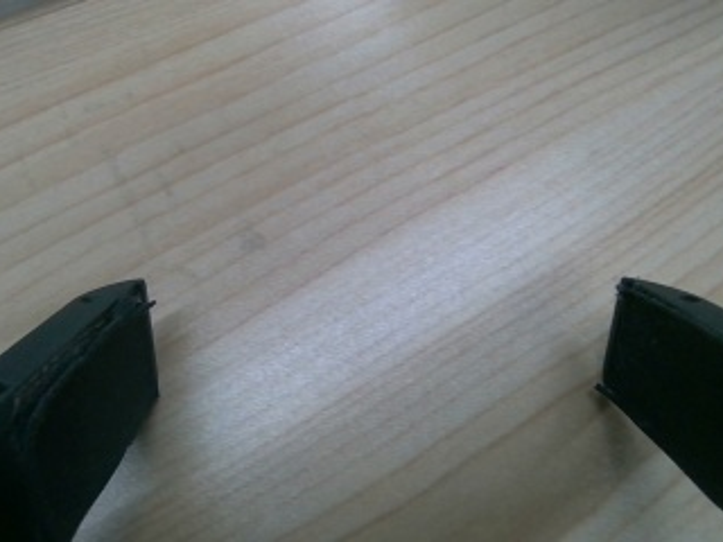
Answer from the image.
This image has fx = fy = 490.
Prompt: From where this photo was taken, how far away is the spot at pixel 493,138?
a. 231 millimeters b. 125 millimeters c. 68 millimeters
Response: b

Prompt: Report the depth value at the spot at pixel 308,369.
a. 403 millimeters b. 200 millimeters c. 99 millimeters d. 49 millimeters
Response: c

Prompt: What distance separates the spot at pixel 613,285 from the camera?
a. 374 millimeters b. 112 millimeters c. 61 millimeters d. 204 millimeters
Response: b

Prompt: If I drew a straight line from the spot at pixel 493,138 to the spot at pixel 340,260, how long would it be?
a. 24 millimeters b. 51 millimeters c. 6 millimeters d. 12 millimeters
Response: b

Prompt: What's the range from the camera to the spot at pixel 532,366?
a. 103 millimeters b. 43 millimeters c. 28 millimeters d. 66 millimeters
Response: a

